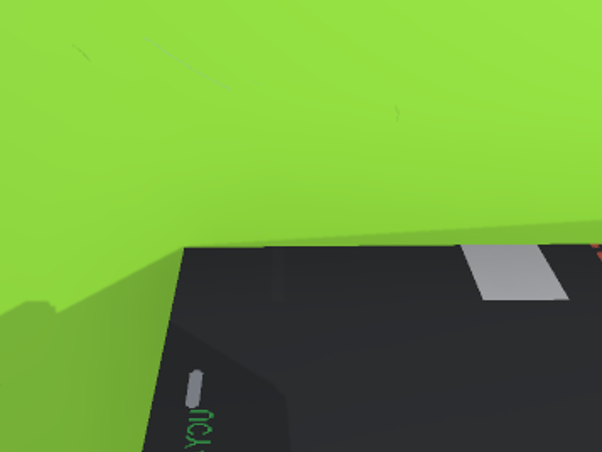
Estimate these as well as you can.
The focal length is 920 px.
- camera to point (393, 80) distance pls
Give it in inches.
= 8.9
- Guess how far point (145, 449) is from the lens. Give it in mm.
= 164
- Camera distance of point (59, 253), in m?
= 0.244
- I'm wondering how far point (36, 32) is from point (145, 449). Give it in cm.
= 10.9
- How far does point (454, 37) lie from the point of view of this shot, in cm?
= 22.3
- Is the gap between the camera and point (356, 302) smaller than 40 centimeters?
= Yep.
